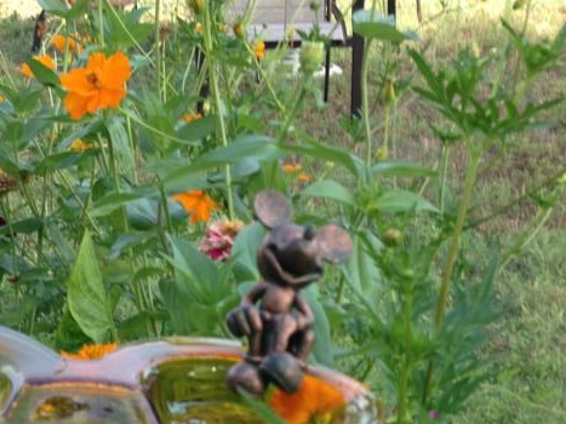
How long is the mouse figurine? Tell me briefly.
About 83 millimetres, I think.
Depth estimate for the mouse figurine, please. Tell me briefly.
Roughly 776 millimetres.
